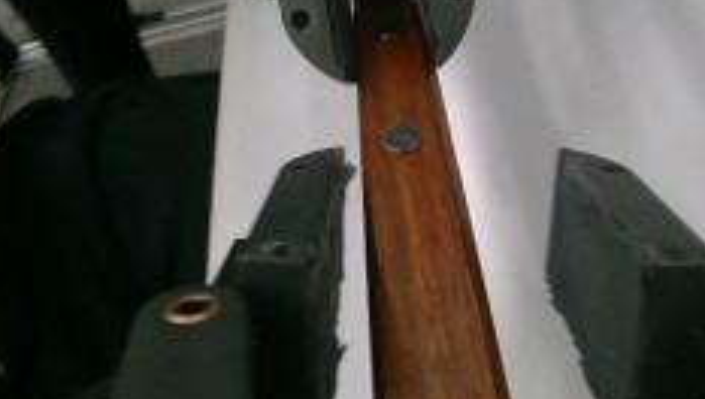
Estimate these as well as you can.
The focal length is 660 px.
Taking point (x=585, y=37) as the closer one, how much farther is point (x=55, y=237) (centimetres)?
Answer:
around 9.7 cm
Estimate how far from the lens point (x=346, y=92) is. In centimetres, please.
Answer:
around 21.8 cm
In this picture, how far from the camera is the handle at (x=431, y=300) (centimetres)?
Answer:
around 8.0 cm
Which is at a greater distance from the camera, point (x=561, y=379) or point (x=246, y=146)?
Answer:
point (x=246, y=146)
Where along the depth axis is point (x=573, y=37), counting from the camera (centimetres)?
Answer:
around 20.4 cm
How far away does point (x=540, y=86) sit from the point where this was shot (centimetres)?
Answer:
around 19.8 cm
